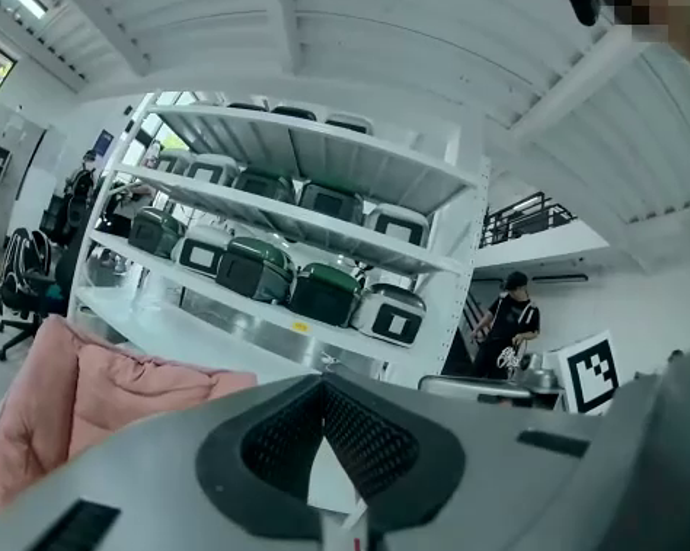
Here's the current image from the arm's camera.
1. does the spot at (x=291, y=329) sit closer to the lens than the spot at (x=390, y=227) does
Reply YES or NO.
YES.
2. What is the distance between the camera and the spot at (x=354, y=349) in cm? Round it. Tell me briefly.
Somewhere near 82 centimeters.
3. As seen in the photo, which lies farther from the camera: the spot at (x=178, y=308) or the spot at (x=438, y=304)? Answer in a sentence.
It would be the spot at (x=178, y=308).
4. I need to know: is the spot at (x=182, y=224) over 70 centimeters from the camera? Reply YES or NO.
YES.
